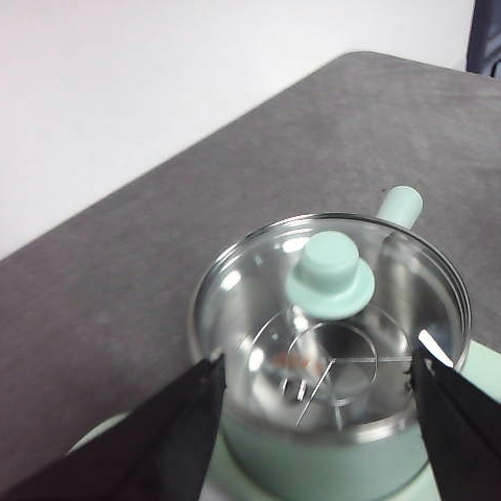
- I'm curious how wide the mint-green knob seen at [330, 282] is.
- 4.3 centimetres
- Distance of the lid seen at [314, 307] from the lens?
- 25.2 centimetres
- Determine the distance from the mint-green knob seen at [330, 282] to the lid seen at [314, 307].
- 1.7 centimetres
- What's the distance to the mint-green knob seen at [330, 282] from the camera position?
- 24.7 centimetres
